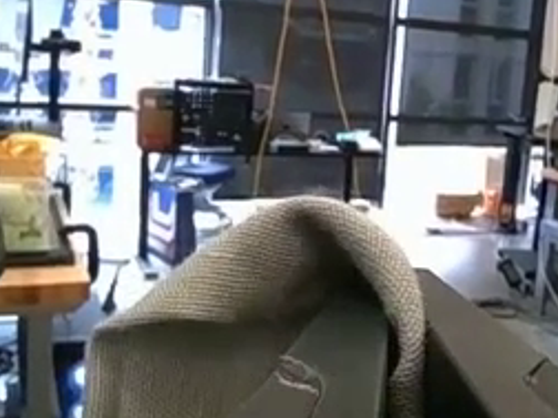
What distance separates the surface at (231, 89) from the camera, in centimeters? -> approx. 397.2 cm
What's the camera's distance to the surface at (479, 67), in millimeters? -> approx. 5299 mm
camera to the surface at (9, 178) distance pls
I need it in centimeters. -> approx. 205.1 cm
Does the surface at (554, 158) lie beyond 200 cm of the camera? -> yes
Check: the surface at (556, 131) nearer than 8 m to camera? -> yes
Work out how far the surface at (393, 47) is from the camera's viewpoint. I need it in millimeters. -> approx. 5080 mm
